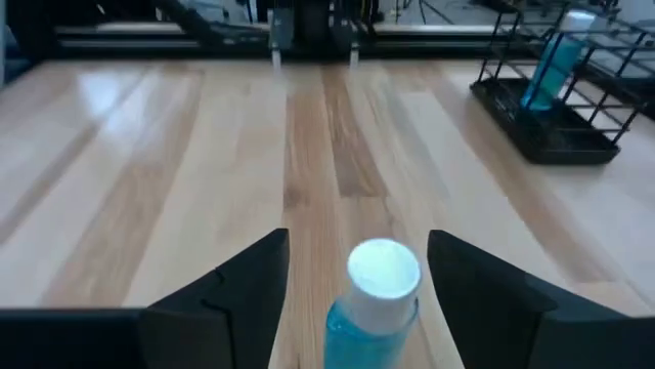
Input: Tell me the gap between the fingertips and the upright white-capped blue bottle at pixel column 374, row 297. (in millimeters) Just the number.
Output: 21
